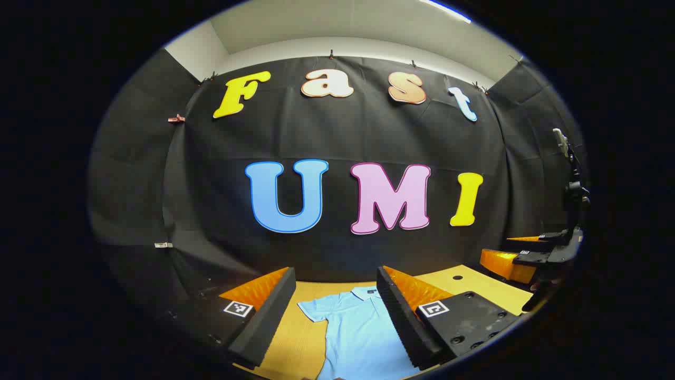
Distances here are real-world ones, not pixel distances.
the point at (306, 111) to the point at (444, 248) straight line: 97 centimeters.
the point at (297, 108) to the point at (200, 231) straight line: 76 centimeters.
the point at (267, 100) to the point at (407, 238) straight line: 94 centimeters.
